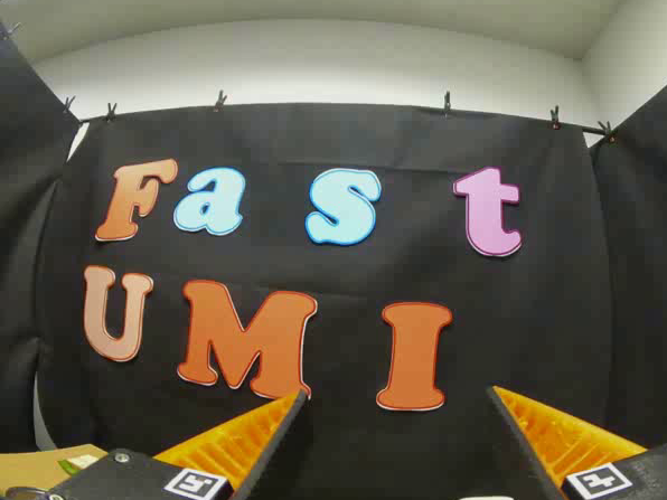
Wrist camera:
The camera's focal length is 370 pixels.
1. Depth-wise, which is further back, pixel (632, 376) or pixel (129, 404)?
pixel (129, 404)
2. Camera-to-pixel (453, 245) range (cm)? Leave out the unit.
80.7
3. Say the depth of pixel (311, 200). Report lengths in cm. Leave out the unit.
88.0
4. How far away from the viewer does pixel (582, 45) sit (cm)? Leave out the unit.
208.3
5. quick q: pixel (299, 137) under 70 cm from the cam? True or false?
False
6. How far does pixel (372, 365) lie from the point of view of this shot (cm)? Leave out the unit.
73.9
7. Measure the straight-line distance from pixel (582, 45) to pixel (372, 365). Report lengths in cm. Leave out the unit.
339.0
